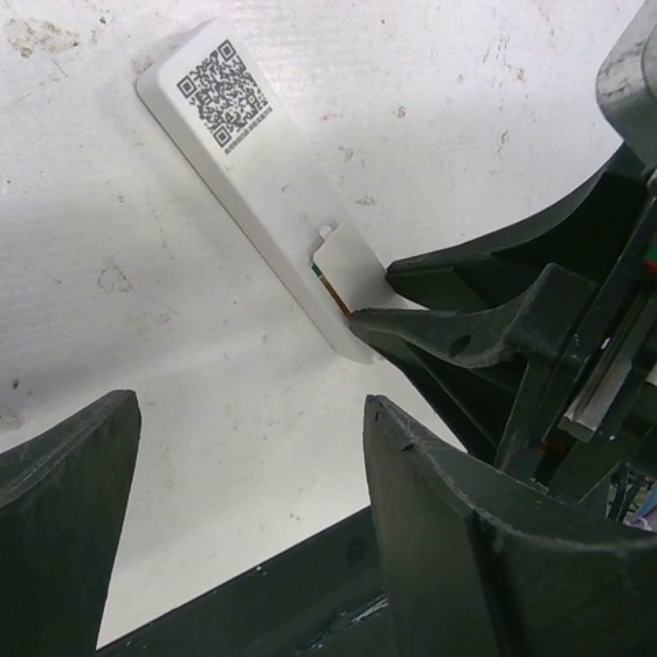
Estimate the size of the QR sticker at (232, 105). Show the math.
Physical size ~ 2.8 cm
Edge pixels: (201, 62), (251, 132)
Apparent size = sqrt((251 - 201)**2 + (132 - 62)**2) = 86 px
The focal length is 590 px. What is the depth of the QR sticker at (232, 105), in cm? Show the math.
Depth = focal length * physical size / apparent size = 590 * 2.8 / 86 = 19.2 cm
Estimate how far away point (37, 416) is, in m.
0.207
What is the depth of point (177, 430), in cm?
23.9
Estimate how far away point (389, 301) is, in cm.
25.2
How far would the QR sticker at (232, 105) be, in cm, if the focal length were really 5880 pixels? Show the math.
Depth = focal length * physical size / apparent size = 5880 * 2.8 / 86 = 191.4 cm
